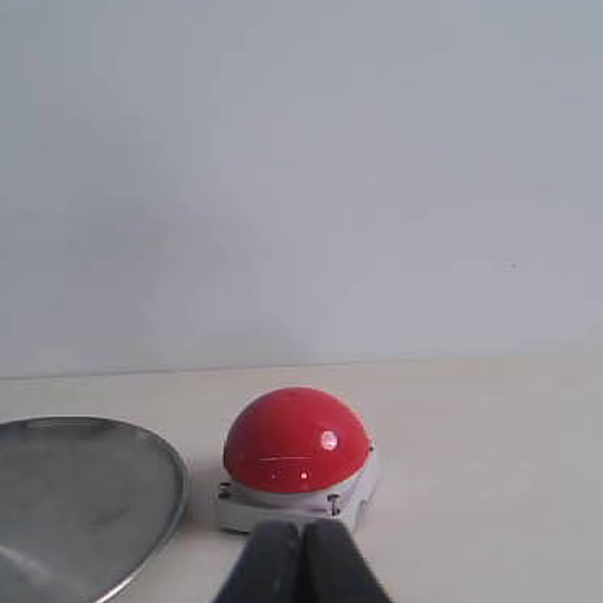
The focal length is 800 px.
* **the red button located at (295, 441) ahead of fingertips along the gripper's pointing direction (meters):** 0.317
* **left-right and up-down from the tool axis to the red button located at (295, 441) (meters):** 0.004 to the right, 0.137 down
